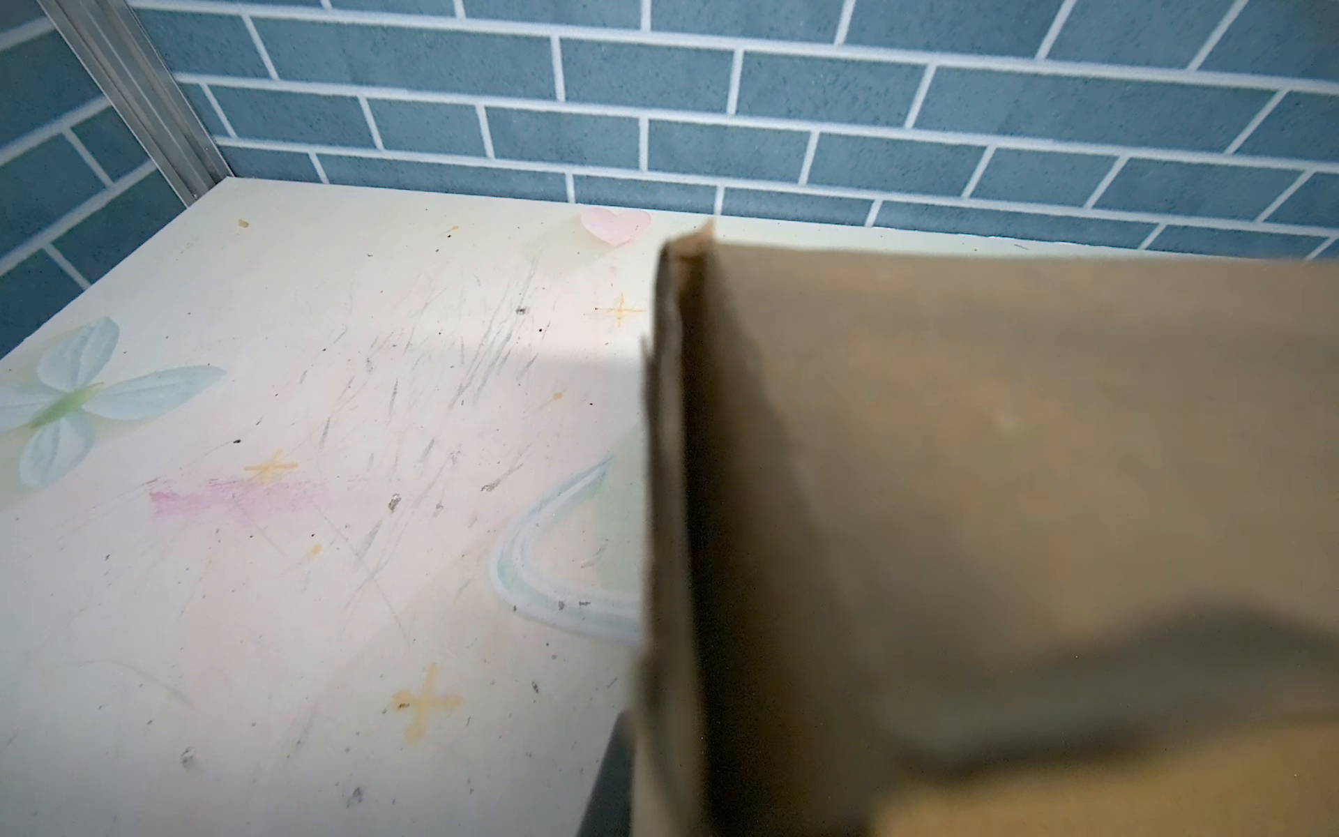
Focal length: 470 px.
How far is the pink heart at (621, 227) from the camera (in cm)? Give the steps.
True size ≈ 4.7 cm
Edges: (583, 225), (646, 229)
Size in the image = sqrt((646 - 583)^2 + (229 - 225)^2) = 63 px
Distance from the camera = focal length * true size / size in the image = 470 * 4.7 / 63 = 35.1 cm
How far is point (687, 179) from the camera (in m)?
0.384
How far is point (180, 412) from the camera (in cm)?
24.5
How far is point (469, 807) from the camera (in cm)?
15.2
